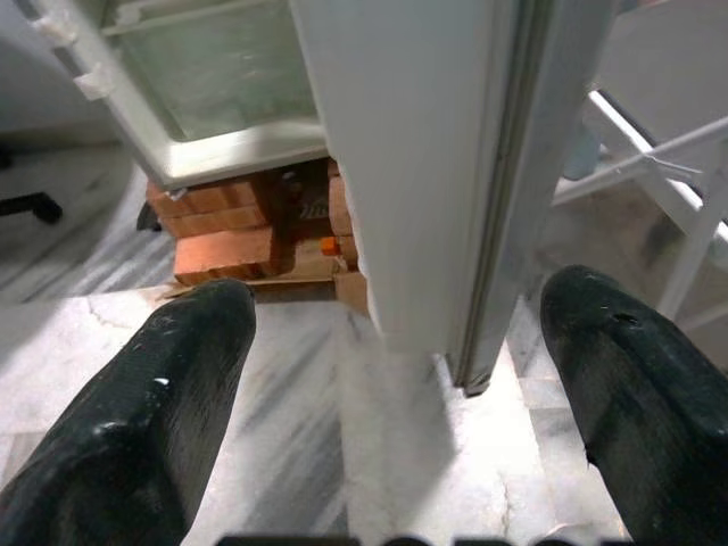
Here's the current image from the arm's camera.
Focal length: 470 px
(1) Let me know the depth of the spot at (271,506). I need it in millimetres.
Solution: I'd say 731 millimetres.
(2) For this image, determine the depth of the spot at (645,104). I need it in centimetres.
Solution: It's 52.9 centimetres away.
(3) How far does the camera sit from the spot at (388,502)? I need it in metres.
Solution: Depth: 0.713 metres.
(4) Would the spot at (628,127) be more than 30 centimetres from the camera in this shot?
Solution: Yes.
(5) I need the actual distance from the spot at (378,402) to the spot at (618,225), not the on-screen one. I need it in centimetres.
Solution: It's about 57.1 centimetres.
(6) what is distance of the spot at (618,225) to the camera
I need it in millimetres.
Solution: I'd estimate 889 millimetres.
